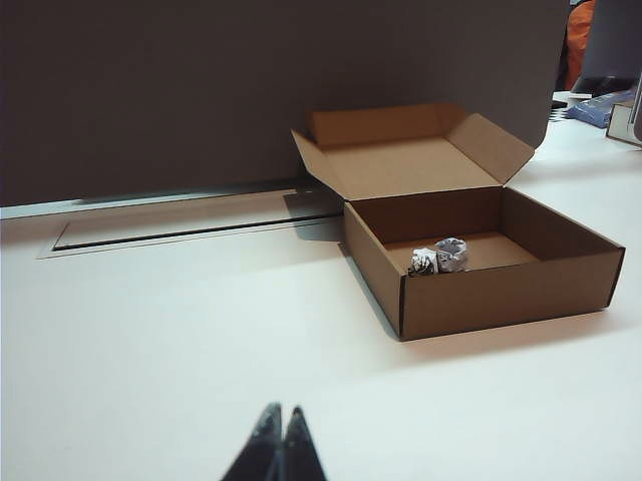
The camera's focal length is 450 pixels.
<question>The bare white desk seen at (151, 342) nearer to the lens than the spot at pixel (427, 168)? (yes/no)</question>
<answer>yes</answer>
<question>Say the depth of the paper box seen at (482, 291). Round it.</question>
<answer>38 cm</answer>
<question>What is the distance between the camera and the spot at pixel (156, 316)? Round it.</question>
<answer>43 cm</answer>
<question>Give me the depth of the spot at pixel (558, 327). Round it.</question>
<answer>40 cm</answer>
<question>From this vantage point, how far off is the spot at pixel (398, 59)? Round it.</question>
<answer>71 cm</answer>
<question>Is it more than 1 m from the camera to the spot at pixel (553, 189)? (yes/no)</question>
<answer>no</answer>
